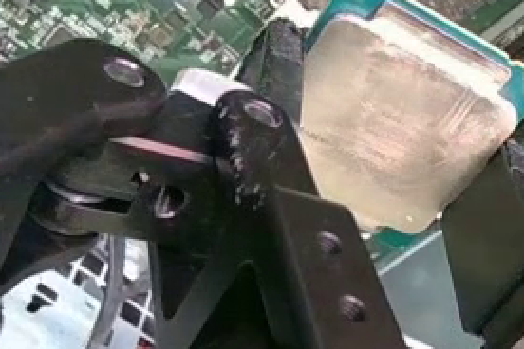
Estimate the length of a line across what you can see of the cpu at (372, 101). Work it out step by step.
Real span ≈ 4.1 cm
Opposite edges: (304, 59), (478, 167)
Span in pixels = √((478 − 304)² + (167 − 59)²) = 205 px
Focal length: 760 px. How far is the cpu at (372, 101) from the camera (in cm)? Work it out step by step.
Depth = focal length × real span / span in pixels = 760 × 4.1 / 205 = 15.2 cm
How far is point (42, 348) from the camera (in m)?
0.264
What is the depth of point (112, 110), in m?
0.097
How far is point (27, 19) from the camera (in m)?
0.281
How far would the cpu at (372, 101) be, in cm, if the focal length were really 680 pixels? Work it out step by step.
Depth = focal length × real span / span in pixels = 680 × 4.1 / 205 = 13.6 cm
